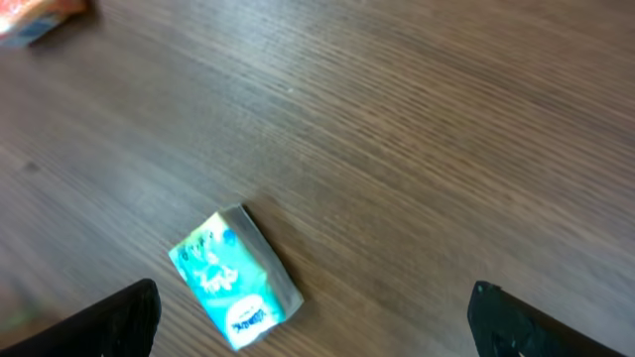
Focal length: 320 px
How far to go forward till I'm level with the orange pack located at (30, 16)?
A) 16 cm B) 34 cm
A
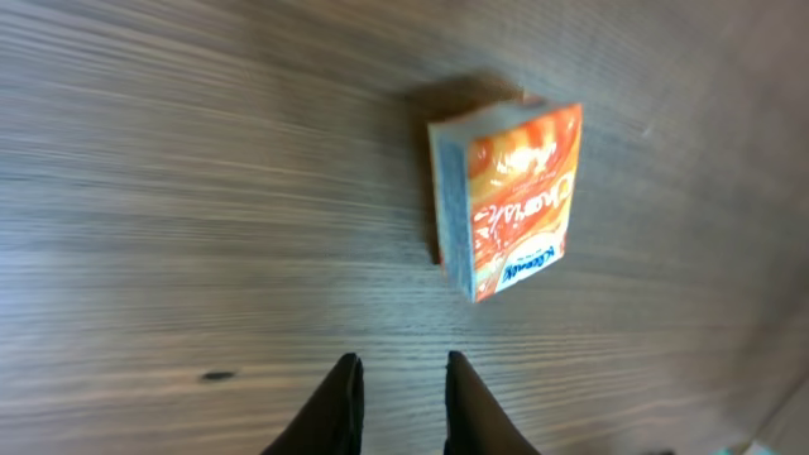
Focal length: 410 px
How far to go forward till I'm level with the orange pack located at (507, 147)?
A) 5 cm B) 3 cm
A
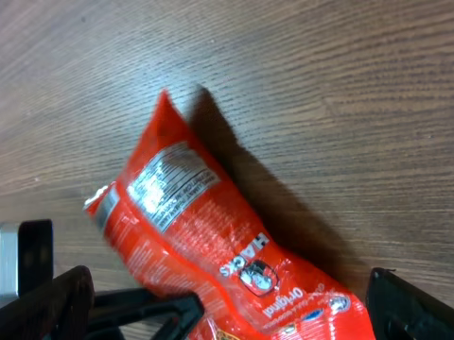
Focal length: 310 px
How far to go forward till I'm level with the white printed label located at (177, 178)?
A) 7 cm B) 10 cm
A
